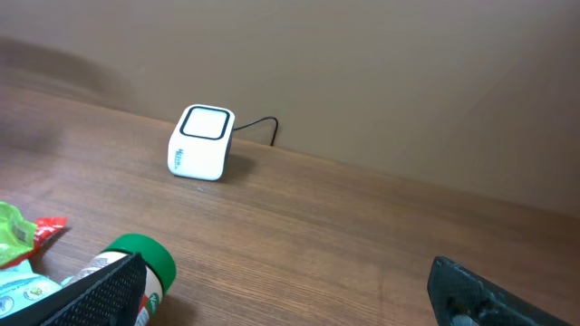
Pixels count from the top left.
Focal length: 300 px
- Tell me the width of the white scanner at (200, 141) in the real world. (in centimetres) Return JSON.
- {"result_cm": 9.4}
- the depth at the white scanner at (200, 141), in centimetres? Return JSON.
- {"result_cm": 46.3}
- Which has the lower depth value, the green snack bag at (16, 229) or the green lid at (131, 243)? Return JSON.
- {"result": "green lid"}
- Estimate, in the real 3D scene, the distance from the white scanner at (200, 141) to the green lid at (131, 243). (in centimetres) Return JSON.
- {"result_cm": 24.0}
